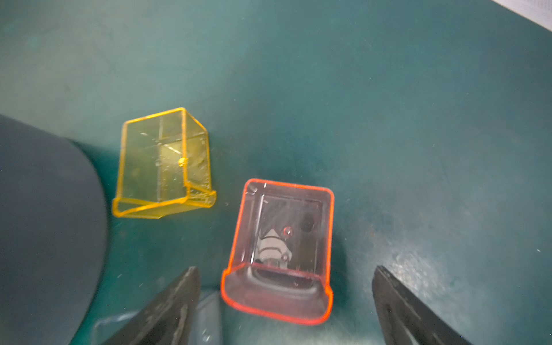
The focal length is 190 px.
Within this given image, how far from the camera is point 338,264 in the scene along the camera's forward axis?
123mm

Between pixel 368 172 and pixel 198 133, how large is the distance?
12.4 centimetres

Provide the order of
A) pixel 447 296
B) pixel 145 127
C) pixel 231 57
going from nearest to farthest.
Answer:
pixel 447 296 → pixel 145 127 → pixel 231 57

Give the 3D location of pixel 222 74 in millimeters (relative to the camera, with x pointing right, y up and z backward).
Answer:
(-52, 75, -166)

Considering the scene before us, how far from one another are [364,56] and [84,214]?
226 mm

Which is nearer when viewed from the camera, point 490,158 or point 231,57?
point 490,158

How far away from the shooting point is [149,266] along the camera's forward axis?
138mm

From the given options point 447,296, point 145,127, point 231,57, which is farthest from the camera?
point 231,57

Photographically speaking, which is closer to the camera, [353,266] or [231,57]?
[353,266]

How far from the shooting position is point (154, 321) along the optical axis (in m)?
0.069

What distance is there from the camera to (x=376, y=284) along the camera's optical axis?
9.9 cm

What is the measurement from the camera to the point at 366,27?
15.8 cm

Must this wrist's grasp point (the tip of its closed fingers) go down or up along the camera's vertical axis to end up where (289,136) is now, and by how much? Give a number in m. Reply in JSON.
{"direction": "up", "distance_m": 0.073}

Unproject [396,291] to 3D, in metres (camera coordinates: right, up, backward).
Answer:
(0.047, -0.048, -0.081)

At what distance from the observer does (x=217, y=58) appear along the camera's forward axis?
6.70 inches

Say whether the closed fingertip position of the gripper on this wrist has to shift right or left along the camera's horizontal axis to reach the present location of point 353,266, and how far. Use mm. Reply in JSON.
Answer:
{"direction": "right", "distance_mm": 44}

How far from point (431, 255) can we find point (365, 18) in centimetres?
17.2

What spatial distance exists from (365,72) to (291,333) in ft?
0.577

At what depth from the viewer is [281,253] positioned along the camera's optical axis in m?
0.125

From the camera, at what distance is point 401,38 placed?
152 millimetres

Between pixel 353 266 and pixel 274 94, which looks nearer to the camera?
pixel 353 266

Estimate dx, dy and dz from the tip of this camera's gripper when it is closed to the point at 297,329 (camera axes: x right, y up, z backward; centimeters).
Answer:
(0.8, -4.1, -2.3)

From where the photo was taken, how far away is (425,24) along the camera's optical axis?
0.152 meters

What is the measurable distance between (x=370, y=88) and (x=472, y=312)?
0.143 m

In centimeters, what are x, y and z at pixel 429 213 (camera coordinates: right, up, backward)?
(9.2, -2.7, -12.3)

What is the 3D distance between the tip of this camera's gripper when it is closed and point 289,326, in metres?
0.047

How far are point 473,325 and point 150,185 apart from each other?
213 millimetres
